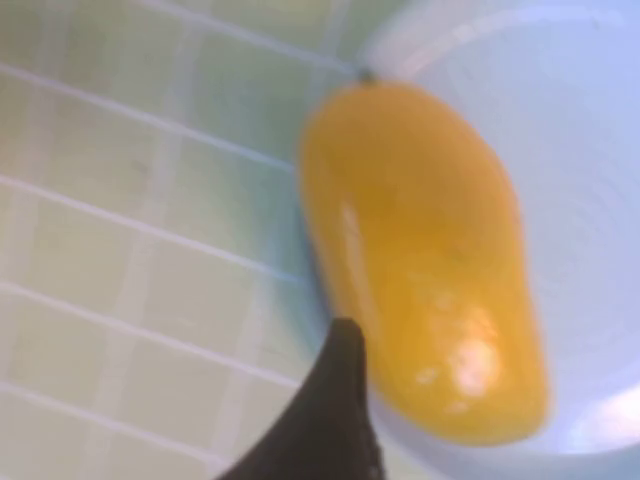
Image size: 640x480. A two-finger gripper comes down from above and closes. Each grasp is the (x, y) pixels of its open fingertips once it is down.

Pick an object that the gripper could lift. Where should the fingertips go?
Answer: [[295, 292], [554, 236]]

